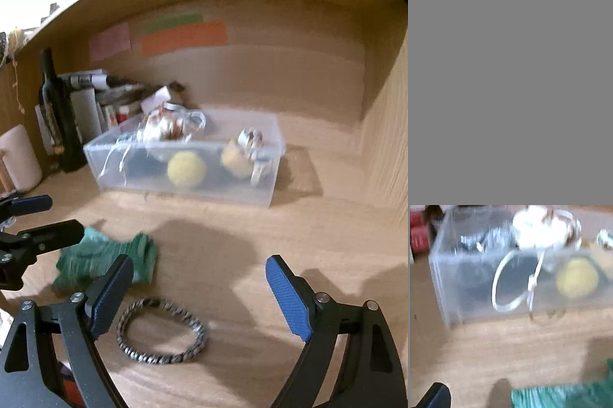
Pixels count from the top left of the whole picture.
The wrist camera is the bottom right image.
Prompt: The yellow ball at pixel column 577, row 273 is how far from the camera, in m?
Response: Somewhere near 0.196 m.

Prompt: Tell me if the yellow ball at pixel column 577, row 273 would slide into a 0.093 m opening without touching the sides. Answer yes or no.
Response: Yes

